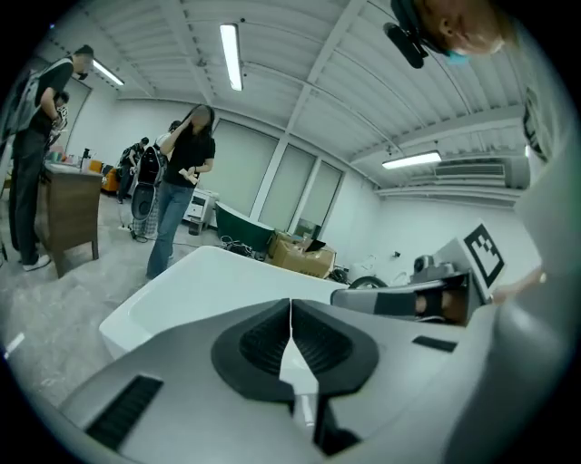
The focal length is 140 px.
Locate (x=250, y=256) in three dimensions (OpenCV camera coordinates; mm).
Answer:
(-586, 355, 1990)

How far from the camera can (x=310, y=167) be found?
3.366 m

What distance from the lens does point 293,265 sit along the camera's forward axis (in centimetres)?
199.4

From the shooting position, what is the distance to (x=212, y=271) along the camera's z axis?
0.775 meters

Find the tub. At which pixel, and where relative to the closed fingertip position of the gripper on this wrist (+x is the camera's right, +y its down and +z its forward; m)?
(201,276), offset (-0.496, 0.194, 0.555)

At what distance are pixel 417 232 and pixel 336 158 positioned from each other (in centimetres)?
279.6

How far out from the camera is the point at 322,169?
341.3 centimetres

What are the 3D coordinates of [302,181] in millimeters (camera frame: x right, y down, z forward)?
(343, -1304, 3388)

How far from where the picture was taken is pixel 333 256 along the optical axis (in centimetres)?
218.8

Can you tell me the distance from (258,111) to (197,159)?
8.659ft

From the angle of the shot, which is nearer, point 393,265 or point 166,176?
point 166,176

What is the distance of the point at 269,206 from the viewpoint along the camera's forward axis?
331.2cm

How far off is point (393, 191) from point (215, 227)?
465.3cm

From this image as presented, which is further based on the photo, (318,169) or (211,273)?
(318,169)

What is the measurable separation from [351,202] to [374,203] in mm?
878

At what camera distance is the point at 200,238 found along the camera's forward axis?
88.85 inches

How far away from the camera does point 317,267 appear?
206.5cm

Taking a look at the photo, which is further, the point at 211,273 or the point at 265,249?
the point at 265,249

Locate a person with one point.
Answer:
(182, 195)
